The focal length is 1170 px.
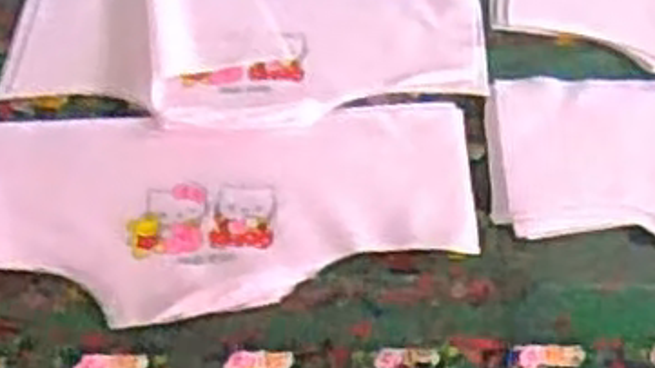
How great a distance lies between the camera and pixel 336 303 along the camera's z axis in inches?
25.62

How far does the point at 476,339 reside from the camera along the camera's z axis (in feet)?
2.070

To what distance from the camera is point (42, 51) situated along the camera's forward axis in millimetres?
813

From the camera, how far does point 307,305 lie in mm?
652

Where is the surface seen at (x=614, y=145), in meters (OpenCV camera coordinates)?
(0.177, -0.023, 0.717)

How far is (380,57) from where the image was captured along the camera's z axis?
31.05 inches

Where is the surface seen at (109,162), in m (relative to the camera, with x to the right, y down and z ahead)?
(-0.134, -0.014, 0.734)

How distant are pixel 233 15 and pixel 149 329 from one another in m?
0.271

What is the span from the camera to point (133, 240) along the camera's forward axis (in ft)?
2.242

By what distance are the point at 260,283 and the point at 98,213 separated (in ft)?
0.364

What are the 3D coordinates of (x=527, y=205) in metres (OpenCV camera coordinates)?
(0.118, 0.013, 0.687)

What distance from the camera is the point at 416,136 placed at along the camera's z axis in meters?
0.735

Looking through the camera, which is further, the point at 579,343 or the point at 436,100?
the point at 436,100

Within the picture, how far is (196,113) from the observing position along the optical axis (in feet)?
2.499

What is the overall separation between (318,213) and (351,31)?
0.171 metres

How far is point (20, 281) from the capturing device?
66.8 cm

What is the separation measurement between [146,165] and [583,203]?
266mm

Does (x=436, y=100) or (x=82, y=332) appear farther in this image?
(x=436, y=100)

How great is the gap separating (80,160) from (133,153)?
0.032 metres

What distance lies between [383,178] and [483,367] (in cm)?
14.4

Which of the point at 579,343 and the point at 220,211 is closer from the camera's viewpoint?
the point at 579,343
